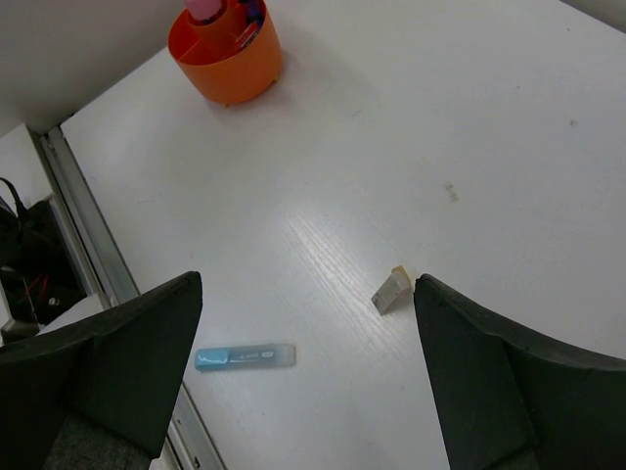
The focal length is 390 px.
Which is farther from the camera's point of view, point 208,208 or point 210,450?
point 208,208

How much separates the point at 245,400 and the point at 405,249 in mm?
246

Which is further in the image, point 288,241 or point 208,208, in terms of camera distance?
point 208,208

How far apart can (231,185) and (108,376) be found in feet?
1.531

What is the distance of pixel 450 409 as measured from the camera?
10.7 cm

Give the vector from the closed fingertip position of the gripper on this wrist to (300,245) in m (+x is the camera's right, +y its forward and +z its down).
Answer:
(-0.020, 0.326, -0.003)

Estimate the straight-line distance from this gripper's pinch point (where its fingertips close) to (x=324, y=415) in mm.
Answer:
300

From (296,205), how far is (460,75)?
0.283m

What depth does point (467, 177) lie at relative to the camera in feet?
1.509

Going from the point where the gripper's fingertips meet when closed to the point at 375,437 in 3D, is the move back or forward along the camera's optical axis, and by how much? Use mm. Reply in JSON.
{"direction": "forward", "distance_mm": 229}

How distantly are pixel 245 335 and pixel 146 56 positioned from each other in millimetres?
587

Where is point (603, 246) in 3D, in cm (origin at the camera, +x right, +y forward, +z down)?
(29.5, 39.6, 1.5)

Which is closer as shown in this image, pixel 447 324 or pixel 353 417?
pixel 447 324

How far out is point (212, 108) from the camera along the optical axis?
23.64 inches

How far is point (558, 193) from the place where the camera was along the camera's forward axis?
428 mm

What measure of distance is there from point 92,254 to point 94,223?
0.049 m

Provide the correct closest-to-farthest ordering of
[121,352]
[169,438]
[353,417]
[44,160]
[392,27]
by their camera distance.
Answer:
[121,352]
[353,417]
[169,438]
[392,27]
[44,160]

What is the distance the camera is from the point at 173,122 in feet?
1.995

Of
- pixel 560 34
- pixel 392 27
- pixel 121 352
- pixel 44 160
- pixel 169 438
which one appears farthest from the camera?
pixel 44 160

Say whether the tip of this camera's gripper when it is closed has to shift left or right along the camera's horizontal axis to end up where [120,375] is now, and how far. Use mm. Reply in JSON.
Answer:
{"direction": "left", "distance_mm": 42}

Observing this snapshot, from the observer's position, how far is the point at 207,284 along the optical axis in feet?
1.593

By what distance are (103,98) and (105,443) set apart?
73.7cm

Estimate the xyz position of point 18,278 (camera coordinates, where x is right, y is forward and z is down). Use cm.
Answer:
(-43.0, 53.7, 6.6)

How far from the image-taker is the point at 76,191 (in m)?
0.602

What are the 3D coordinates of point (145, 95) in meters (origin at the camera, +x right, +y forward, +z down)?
(-0.300, 0.649, -0.233)

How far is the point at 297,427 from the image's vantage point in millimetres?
398

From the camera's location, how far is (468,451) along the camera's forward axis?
0.309ft
